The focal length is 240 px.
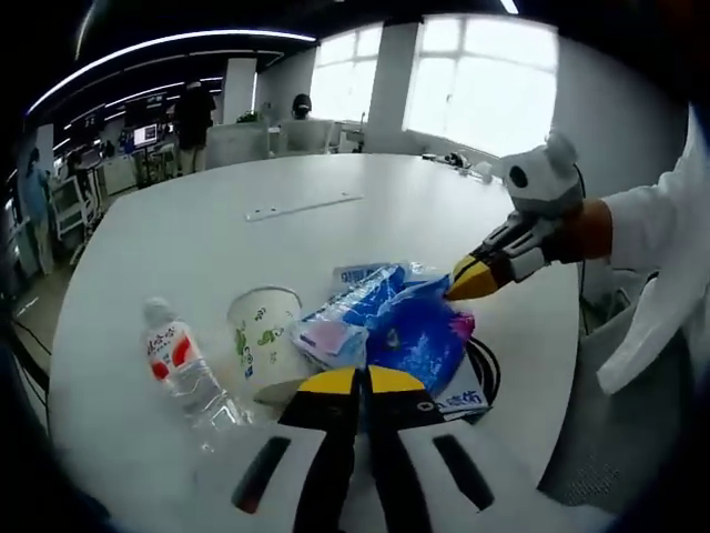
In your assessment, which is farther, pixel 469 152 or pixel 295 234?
pixel 469 152

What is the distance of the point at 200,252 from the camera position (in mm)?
309

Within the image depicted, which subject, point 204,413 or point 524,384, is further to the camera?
point 524,384

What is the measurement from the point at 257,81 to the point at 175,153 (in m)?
4.38

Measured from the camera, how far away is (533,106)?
4.608 feet

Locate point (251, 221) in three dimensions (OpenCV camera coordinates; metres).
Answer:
(-0.215, -0.083, 0.410)

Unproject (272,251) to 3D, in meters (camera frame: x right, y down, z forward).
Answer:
(-0.138, -0.020, 0.339)

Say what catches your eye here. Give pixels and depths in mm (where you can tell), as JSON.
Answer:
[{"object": "crumpled blue plastic bag", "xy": [415, 339], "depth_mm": 155}, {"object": "black cable", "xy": [486, 372]}, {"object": "clear ruler-like strip", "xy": [302, 207]}, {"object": "paper cup", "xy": [264, 339], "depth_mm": 152}, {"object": "white table", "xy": [222, 244], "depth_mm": 336}, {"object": "tissue pack", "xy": [328, 339], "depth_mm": 144}]

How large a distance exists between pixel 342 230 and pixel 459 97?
8.560ft

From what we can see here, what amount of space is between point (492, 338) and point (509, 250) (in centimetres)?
12.4

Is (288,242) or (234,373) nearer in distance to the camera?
(234,373)

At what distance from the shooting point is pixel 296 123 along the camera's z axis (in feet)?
5.50

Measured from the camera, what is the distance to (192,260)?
0.29 m

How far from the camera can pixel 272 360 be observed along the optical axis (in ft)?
0.47

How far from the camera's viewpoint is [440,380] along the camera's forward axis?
0.14 metres

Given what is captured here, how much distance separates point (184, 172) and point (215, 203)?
2305 millimetres

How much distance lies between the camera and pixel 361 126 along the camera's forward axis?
301.6 cm

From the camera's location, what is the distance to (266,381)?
0.440 feet
